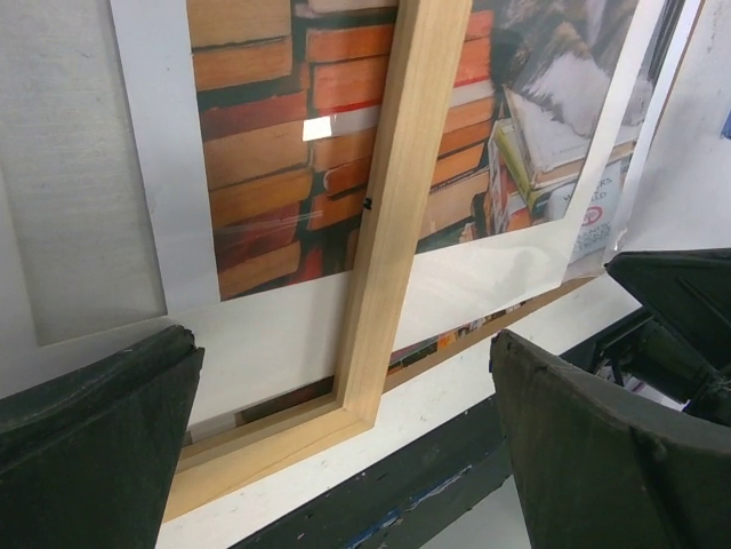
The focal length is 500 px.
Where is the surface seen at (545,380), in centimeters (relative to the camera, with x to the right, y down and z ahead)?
(3.8, 2.3, 10.5)

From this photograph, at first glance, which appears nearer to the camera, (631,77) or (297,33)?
(297,33)

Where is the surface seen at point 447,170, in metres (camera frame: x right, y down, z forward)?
(0.032, -0.041, 0.198)

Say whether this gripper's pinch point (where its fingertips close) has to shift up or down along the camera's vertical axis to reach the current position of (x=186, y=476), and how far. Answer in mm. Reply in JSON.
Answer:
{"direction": "down", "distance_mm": 50}

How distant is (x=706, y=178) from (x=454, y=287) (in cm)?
31.7

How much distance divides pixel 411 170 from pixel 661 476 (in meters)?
0.124

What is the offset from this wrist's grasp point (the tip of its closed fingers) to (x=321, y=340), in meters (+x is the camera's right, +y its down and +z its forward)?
(-0.010, 0.007, 0.047)

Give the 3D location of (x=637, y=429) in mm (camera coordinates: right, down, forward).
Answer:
(41, 23, 74)

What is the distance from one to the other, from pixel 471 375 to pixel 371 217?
0.163m

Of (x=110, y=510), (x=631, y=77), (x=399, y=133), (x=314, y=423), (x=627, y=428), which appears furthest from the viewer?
(x=631, y=77)

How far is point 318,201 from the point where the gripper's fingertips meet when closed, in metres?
0.047

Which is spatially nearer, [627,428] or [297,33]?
[627,428]

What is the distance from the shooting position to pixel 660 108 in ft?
0.972

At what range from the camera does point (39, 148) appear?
0.108 m

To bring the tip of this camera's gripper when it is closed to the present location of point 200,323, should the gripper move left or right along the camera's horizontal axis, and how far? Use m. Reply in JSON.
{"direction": "left", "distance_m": 0.046}

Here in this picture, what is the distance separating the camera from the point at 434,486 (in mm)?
342

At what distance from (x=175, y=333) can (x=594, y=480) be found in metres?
0.105

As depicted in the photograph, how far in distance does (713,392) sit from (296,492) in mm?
376

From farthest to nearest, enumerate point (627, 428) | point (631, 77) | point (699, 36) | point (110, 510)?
point (699, 36) > point (631, 77) > point (110, 510) > point (627, 428)

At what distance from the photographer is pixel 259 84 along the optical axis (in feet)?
0.440

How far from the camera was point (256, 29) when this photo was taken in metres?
0.127

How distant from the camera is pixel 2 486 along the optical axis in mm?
68

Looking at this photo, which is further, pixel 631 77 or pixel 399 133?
pixel 631 77

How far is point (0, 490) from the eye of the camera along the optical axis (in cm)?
6.7

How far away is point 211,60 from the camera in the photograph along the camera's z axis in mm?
124

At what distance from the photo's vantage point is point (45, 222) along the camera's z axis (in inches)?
4.56

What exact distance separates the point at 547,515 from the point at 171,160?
0.123 m
